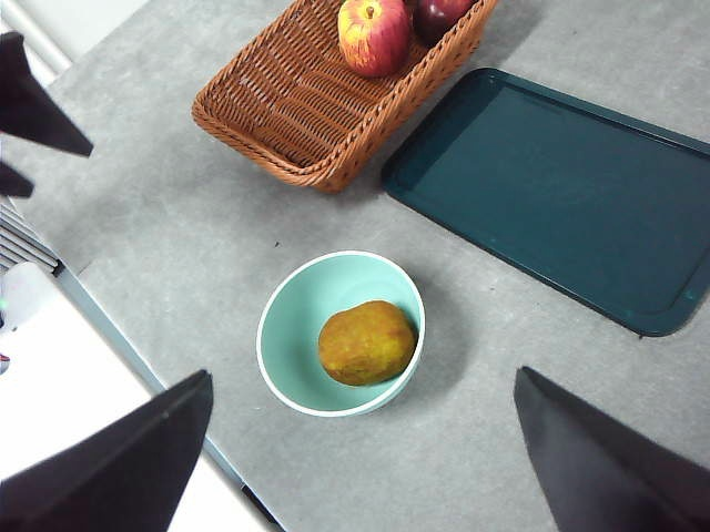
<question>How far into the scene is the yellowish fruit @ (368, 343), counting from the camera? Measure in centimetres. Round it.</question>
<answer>34</answer>
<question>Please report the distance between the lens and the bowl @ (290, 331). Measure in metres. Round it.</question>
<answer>0.39</answer>
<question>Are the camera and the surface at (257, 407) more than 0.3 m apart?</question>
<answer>yes</answer>
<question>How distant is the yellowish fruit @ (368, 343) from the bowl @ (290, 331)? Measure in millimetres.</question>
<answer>77</answer>
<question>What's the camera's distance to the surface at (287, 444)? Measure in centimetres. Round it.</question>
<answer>37</answer>
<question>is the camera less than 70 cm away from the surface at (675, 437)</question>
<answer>yes</answer>
